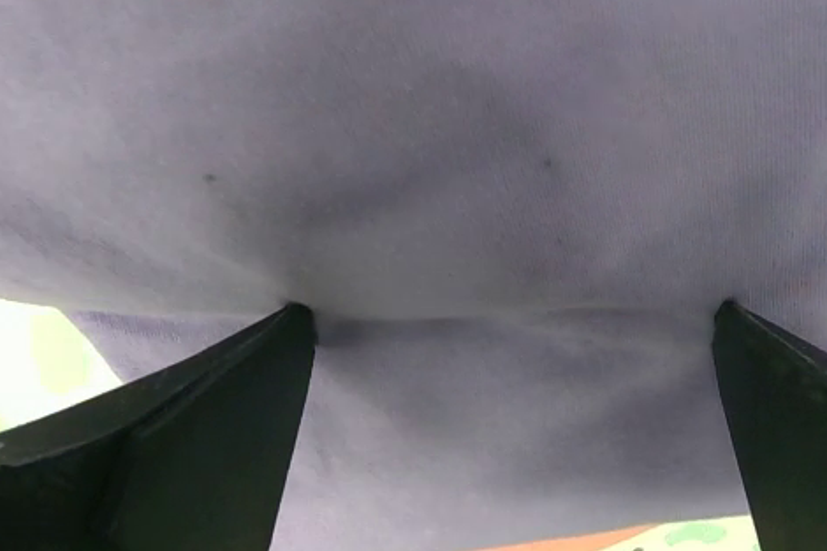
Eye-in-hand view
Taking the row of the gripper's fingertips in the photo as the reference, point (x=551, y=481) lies below it.
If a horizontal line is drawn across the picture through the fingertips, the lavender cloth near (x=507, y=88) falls above it.
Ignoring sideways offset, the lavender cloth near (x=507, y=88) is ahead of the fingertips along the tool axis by 2.2 centimetres.
